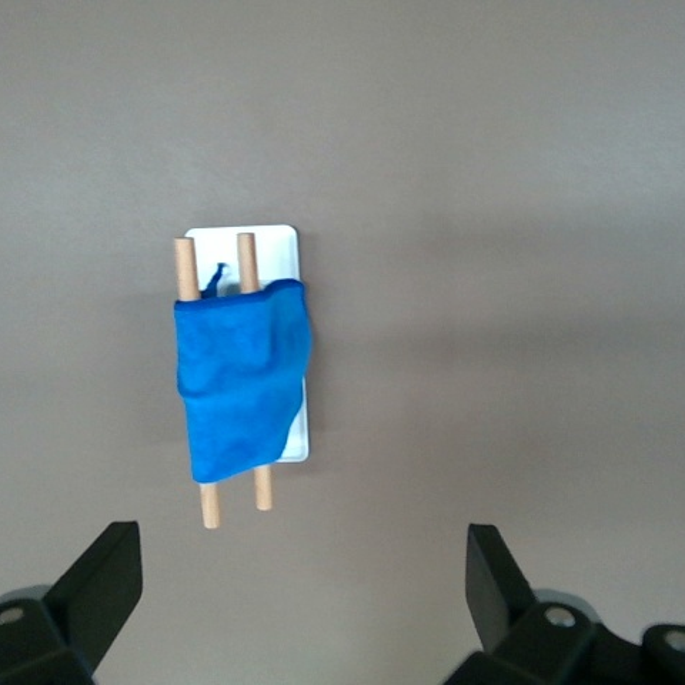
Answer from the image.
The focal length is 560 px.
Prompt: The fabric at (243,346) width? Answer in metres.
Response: The real-world width of the fabric at (243,346) is close to 0.111 metres.

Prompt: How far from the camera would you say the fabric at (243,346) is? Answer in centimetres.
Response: Measured from the camera, the fabric at (243,346) is 43.7 centimetres away.

